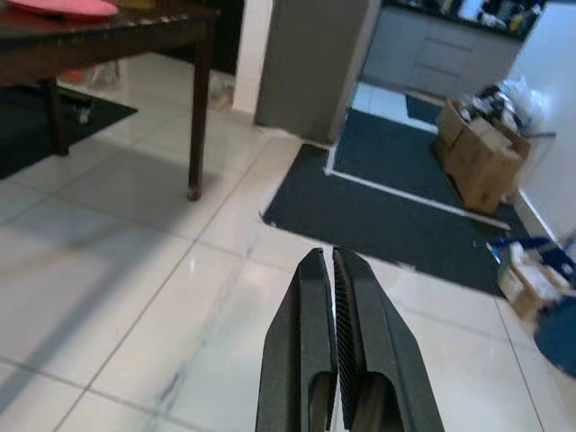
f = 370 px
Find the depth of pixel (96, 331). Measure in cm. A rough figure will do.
89 cm.

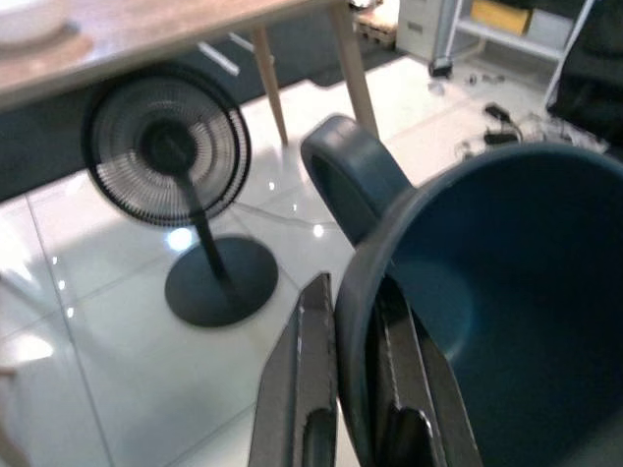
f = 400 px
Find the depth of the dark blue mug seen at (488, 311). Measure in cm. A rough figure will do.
12 cm.

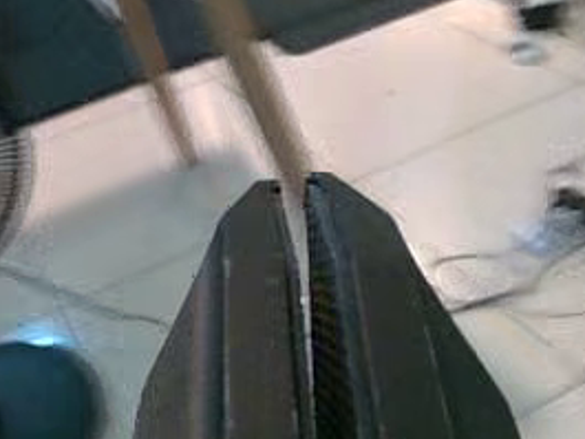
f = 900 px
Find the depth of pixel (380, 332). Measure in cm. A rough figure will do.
8 cm.

